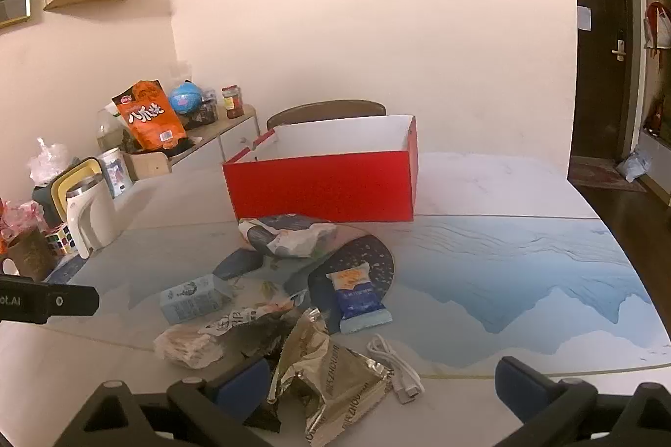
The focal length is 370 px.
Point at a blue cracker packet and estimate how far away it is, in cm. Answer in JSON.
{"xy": [363, 310], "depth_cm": 36.1}
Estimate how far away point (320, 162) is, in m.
0.478
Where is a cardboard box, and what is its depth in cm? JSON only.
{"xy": [338, 169], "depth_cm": 48.2}
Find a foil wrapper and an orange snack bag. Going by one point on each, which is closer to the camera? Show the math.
Foil wrapper: at (338, 383), depth ≈ 27.0 cm
Orange snack bag: at (147, 113), depth ≈ 81.9 cm
Compare the depths: 27.0 < 81.9
Answer: foil wrapper
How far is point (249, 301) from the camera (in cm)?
40.6
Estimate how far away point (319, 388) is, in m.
0.252
